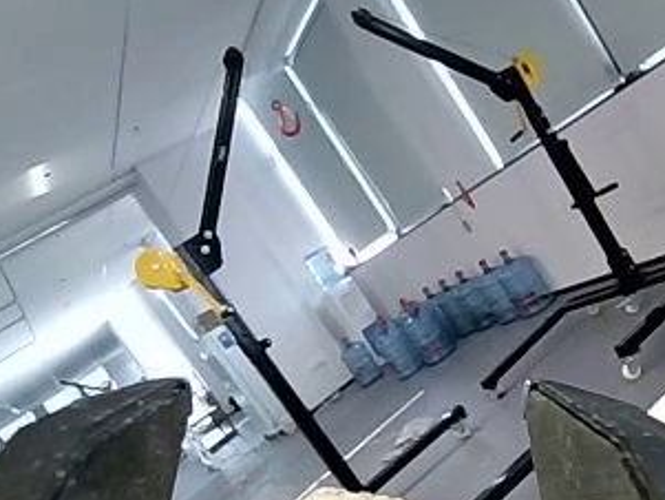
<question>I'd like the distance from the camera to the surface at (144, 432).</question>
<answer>approximately 8.2 cm</answer>
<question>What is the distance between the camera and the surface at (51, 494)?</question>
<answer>approximately 6.2 cm</answer>
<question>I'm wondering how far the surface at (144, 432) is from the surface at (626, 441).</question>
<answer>approximately 5.7 cm</answer>
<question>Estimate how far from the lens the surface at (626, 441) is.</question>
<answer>approximately 7.0 cm</answer>
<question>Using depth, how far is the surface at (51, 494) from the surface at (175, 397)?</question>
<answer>approximately 3.1 cm</answer>
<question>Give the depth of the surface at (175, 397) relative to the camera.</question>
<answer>approximately 9.3 cm</answer>
